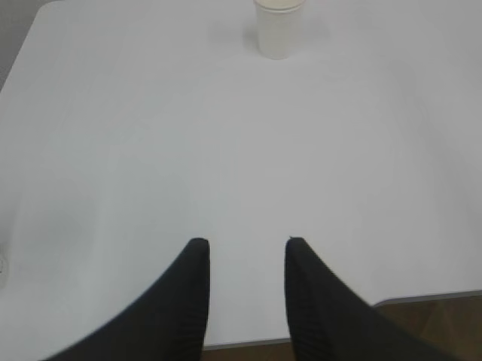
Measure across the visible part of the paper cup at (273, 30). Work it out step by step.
Real size ≈ 6.0 cm
Edge pixels: (256, 30), (298, 30)
Size in pixels = 298 − 256 = 42 px
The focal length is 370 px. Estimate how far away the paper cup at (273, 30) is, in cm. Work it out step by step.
Depth = focal length × real size / size in pixels = 370 × 6.0 / 42 = 52.9 cm
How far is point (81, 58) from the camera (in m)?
0.57
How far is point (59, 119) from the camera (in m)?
0.49
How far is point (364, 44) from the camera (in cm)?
57.7
